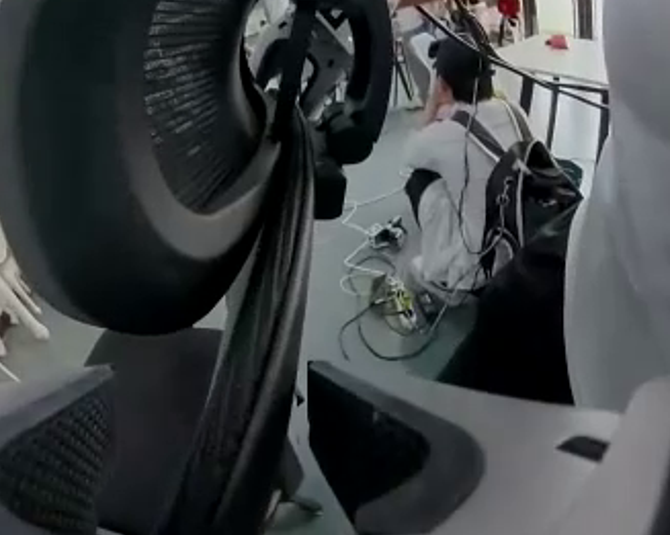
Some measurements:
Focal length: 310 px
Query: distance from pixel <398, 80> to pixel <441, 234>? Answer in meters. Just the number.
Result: 2.170
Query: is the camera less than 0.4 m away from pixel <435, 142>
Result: No.
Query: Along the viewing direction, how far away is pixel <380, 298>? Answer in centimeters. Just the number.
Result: 123.7
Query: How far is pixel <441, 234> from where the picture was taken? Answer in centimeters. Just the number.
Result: 97.6
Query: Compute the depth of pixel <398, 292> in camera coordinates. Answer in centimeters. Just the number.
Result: 121.5
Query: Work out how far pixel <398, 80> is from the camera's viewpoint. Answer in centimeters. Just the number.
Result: 251.8
